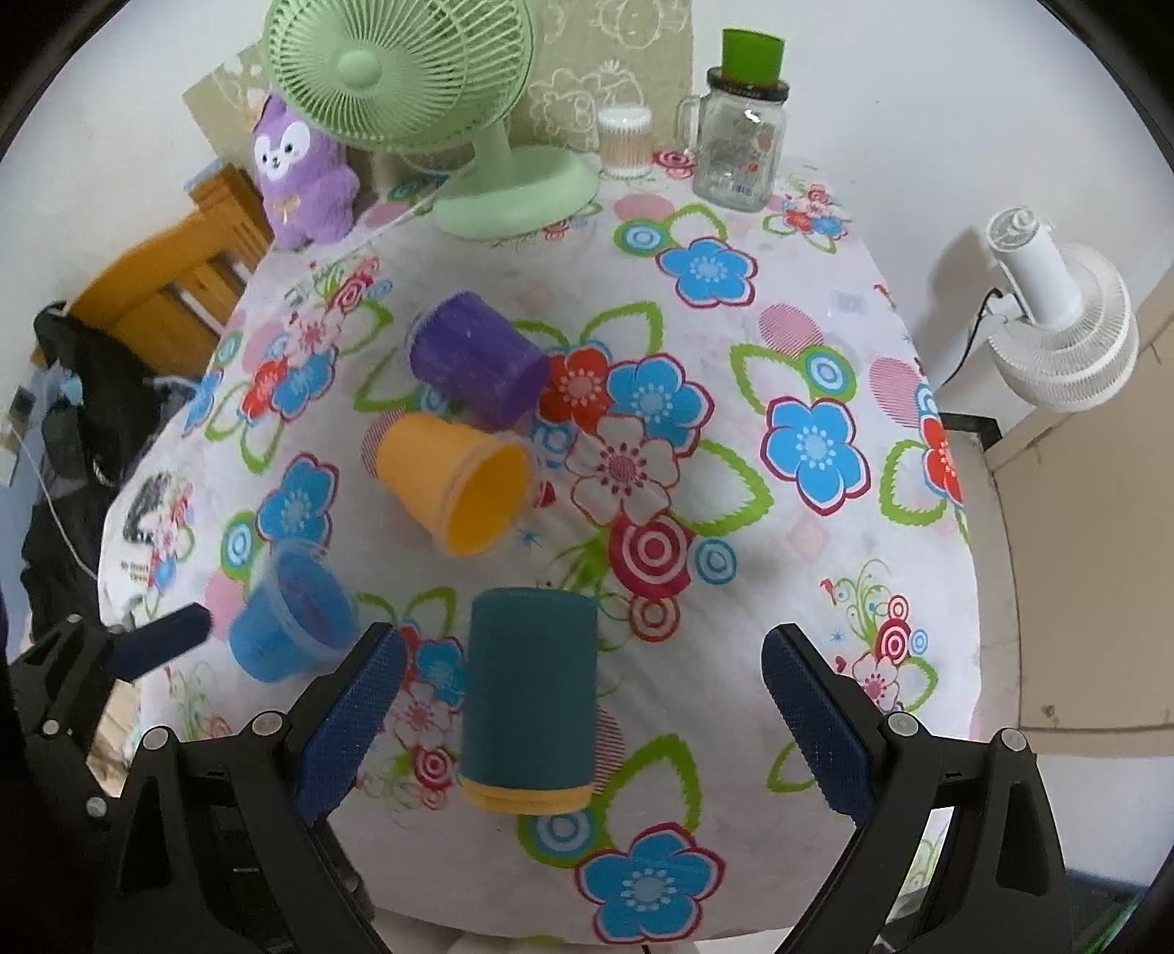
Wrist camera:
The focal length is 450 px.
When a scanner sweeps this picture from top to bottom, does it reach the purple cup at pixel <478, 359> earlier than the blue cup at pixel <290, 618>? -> yes
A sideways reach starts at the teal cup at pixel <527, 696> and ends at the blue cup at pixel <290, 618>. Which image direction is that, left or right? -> left
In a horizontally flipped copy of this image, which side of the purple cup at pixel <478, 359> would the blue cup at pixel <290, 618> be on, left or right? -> right
